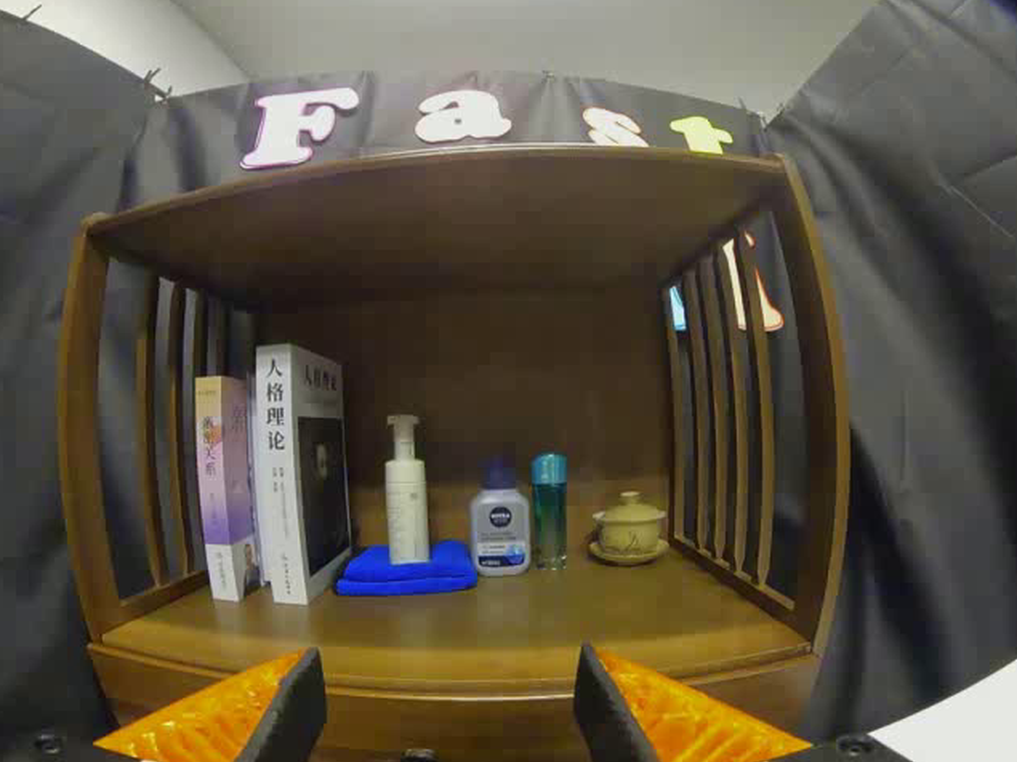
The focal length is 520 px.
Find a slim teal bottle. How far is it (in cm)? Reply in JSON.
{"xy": [548, 471], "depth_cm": 53.2}
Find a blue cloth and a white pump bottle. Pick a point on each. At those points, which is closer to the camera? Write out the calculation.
Blue cloth: at (377, 578), depth ≈ 47.7 cm
White pump bottle: at (405, 471), depth ≈ 54.1 cm
Compare the depths: 47.7 < 54.1
Answer: blue cloth
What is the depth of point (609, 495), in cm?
62.9
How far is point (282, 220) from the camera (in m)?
0.379
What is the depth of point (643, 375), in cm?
62.4
